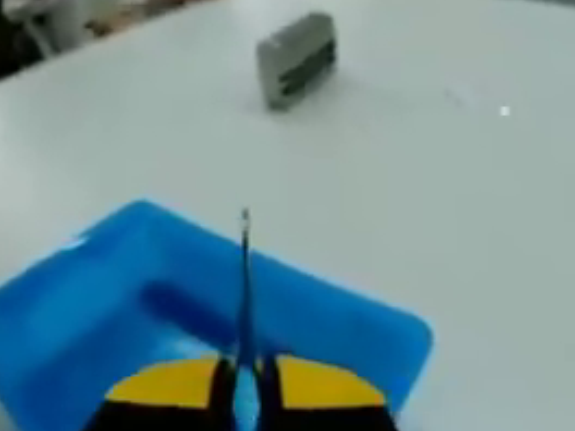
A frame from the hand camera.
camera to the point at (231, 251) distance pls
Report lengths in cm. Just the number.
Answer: 20.2
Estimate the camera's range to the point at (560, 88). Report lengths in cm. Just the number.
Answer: 42.4
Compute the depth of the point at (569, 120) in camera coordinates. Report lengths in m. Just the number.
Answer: 0.367
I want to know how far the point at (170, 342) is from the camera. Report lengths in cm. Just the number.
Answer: 22.3
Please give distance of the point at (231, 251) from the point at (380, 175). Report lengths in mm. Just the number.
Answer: 167
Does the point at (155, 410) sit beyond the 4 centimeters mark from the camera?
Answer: yes
